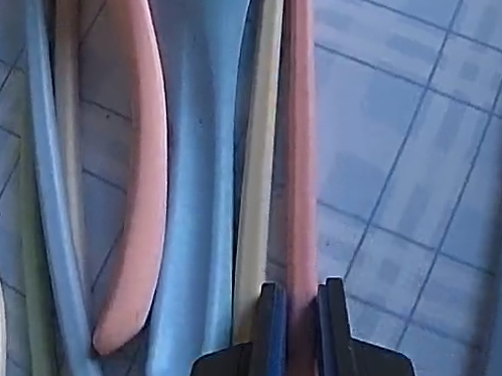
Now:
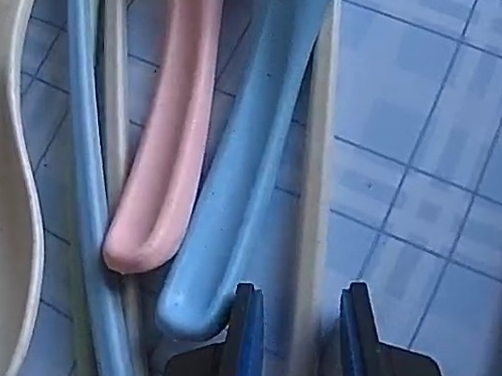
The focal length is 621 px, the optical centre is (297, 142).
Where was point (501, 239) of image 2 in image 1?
[464, 299]
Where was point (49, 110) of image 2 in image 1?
[2, 154]
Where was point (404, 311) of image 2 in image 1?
hidden
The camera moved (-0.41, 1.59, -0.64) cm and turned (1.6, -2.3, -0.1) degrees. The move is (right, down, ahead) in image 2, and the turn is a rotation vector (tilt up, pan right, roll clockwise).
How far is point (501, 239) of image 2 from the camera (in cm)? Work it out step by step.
Same point in image 1: (464, 299)
Lens distortion: too large to triangulate
Depth by eye: about 13.0 cm
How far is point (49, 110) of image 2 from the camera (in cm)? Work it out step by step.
Same point in image 1: (2, 154)
Lens distortion: too large to triangulate
Depth by eye: about 15.7 cm
